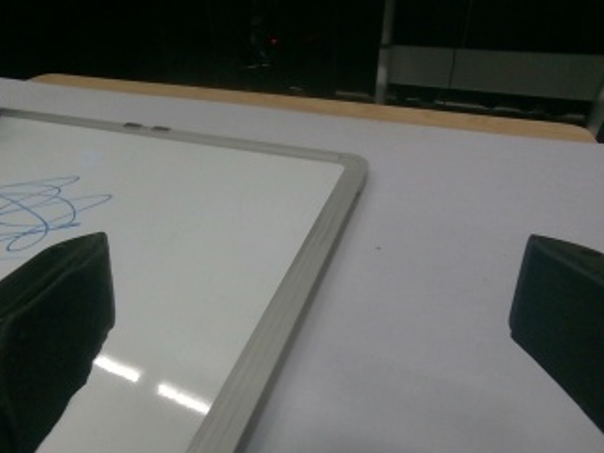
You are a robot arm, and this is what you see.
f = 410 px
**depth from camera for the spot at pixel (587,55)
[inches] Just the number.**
57.0

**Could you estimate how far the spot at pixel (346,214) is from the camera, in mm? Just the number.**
269

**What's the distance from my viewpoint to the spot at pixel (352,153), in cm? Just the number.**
35.7

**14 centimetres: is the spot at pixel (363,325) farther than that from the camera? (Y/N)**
Y

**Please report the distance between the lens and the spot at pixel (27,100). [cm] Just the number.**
49.4

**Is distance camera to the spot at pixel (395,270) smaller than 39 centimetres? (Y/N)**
Y

